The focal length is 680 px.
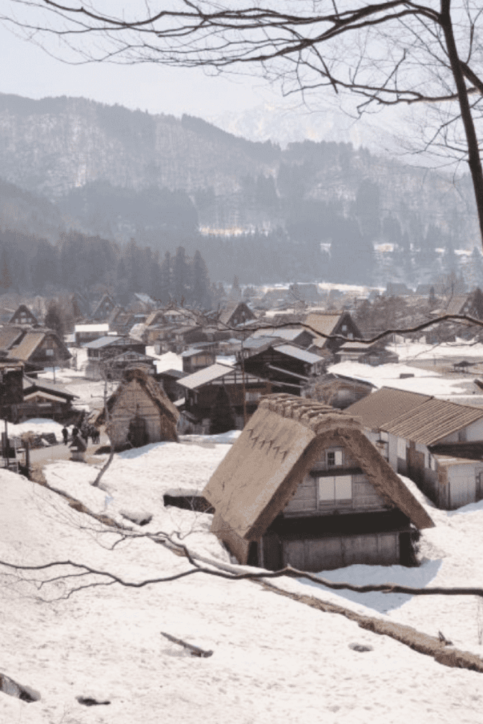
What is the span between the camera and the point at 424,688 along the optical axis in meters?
8.77

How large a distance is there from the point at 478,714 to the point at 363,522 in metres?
9.17

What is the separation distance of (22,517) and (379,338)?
14.6m

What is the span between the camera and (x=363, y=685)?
9016 mm

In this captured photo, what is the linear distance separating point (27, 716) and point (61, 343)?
221 ft

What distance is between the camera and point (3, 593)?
12.1 m

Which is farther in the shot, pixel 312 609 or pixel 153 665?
pixel 312 609

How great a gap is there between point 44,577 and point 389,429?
55.1ft

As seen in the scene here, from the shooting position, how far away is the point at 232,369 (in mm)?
36938

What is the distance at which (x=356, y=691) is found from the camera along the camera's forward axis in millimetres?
8789

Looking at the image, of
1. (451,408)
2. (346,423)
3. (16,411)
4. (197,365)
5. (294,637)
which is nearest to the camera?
(294,637)

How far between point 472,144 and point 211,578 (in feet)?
42.4

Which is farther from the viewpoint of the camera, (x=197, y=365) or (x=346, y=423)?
(x=197, y=365)

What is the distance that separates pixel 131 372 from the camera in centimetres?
3153

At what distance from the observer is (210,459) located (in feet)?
91.8

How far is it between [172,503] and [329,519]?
21.9ft

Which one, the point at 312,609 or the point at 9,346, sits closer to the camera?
the point at 312,609

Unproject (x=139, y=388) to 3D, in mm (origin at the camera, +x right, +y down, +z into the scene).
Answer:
(-4838, 1260, 32188)

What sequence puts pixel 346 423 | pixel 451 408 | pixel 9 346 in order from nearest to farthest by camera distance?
pixel 346 423, pixel 451 408, pixel 9 346

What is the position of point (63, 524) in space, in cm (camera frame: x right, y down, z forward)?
(-458, 417, 1742)

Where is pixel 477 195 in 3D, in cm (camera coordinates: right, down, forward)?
(139, -98, 398)

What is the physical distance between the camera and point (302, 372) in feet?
137

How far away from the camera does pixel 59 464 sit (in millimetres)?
26031
